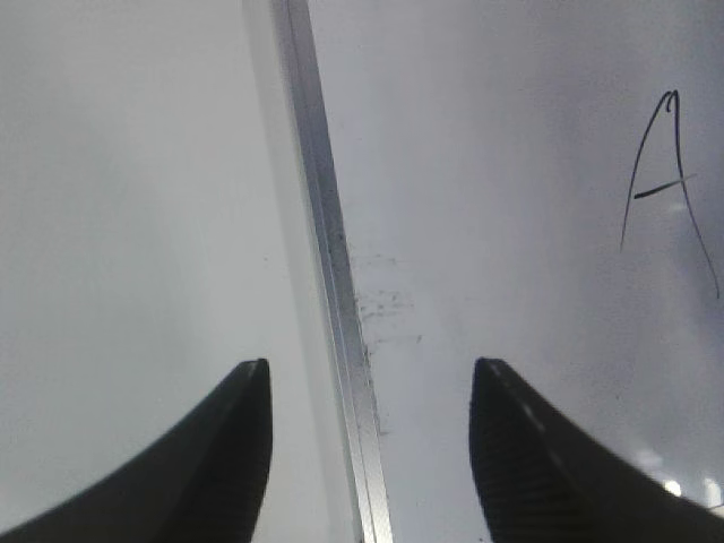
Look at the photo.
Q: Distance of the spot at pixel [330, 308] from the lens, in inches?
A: approx. 12 in
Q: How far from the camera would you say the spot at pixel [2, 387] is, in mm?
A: approx. 278 mm
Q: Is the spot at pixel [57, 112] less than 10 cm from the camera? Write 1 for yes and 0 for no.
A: 0
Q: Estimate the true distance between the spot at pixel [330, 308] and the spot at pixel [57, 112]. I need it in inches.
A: approx. 7 in
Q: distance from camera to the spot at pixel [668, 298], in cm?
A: approx. 34 cm
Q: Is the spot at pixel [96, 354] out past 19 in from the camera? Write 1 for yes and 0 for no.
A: 0
